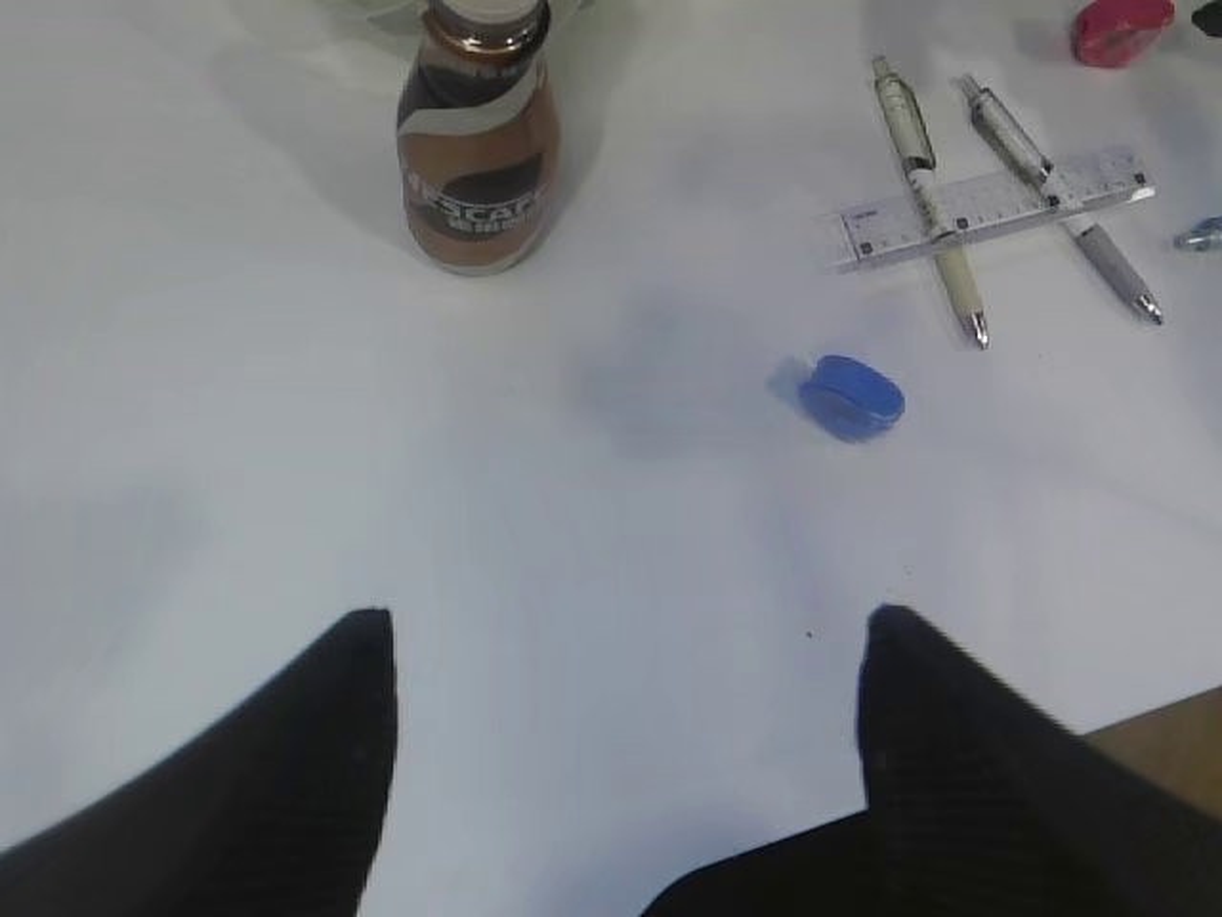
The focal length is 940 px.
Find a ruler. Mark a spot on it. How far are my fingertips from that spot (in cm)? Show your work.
Where the fingertips would meet: at (630, 675), depth ≈ 12.0 cm
Ruler: at (881, 234), depth ≈ 43.1 cm
Ahead = object depth - fingertip depth = 43.1 - 12.0 = 31.1 cm
Right of the fingertips ≈ 12.0 cm
Down from the fingertips ≈ -12.0 cm
Distance = √(ahead² + right² + down²) = √(31.1² + 12.0² + (-12.0)²) = 35.4 cm
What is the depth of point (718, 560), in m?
0.387
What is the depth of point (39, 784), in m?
0.328
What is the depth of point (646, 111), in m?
0.433
